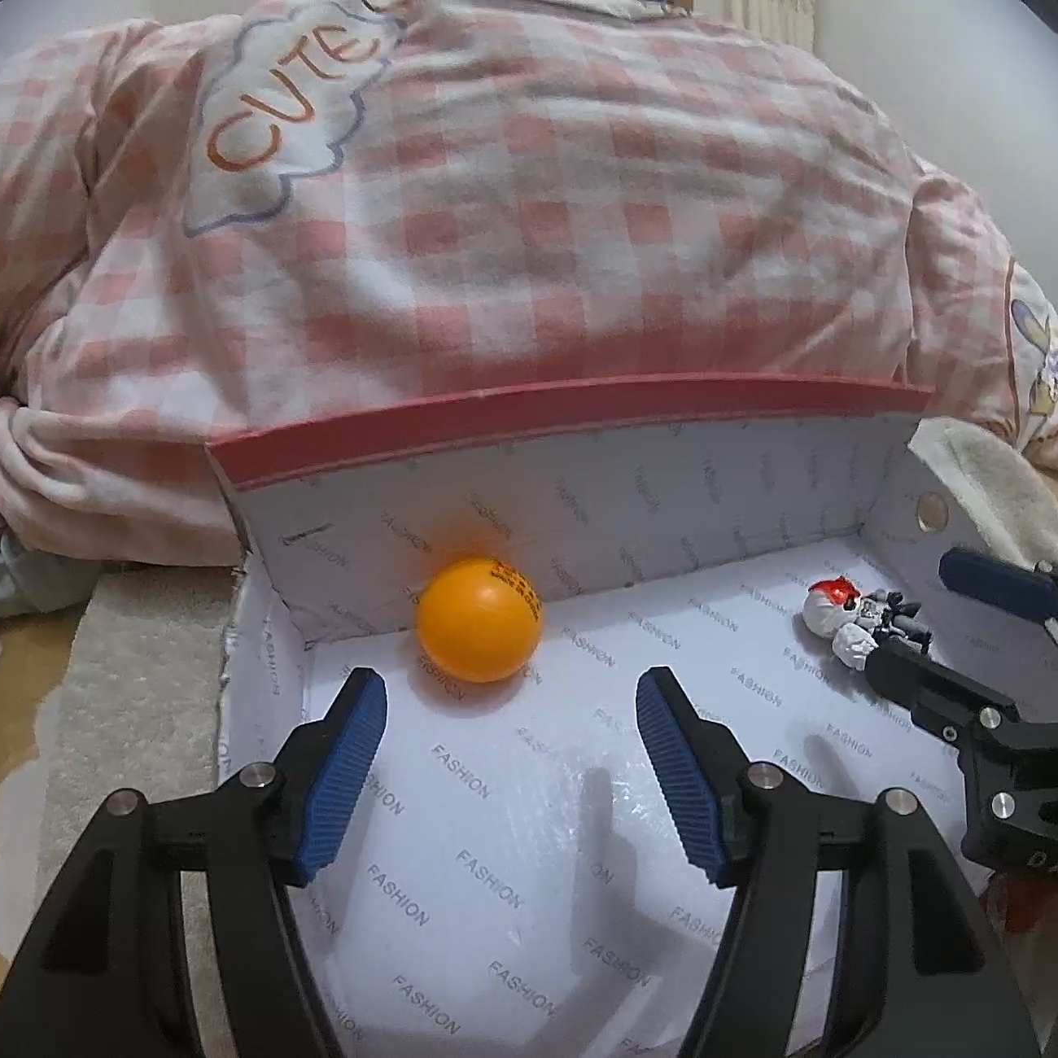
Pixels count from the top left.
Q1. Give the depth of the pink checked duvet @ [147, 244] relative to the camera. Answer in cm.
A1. 14.0 centimeters, roughly.

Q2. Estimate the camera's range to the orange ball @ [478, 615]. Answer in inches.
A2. That's 5.7 inches.

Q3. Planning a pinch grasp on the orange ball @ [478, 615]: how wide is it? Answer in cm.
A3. 3.8 centimeters wide.

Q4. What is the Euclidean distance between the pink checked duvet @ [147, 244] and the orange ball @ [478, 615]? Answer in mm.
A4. Estimated: 206 millimeters.

